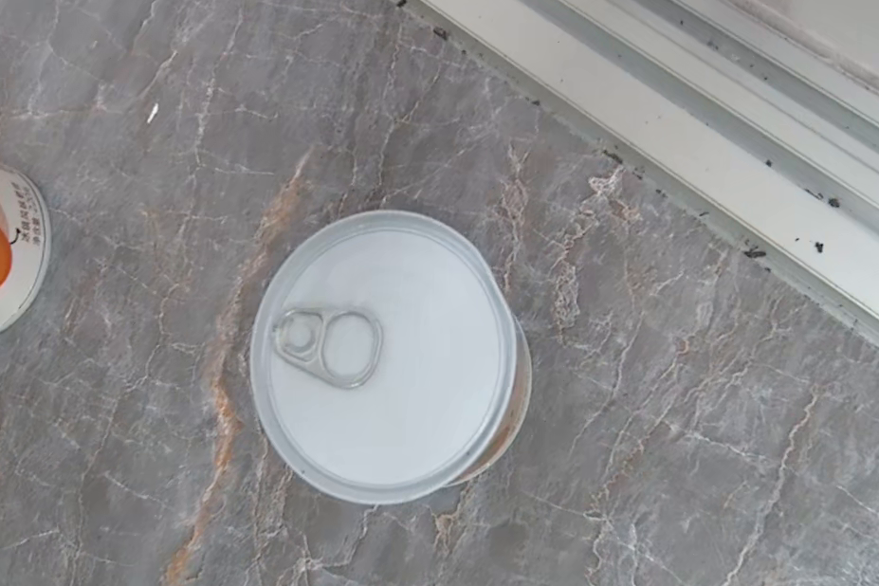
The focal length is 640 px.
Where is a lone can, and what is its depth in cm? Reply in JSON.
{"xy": [384, 357], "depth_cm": 17.7}
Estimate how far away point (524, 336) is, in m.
0.229
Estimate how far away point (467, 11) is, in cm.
26.6
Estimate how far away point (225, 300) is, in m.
0.257
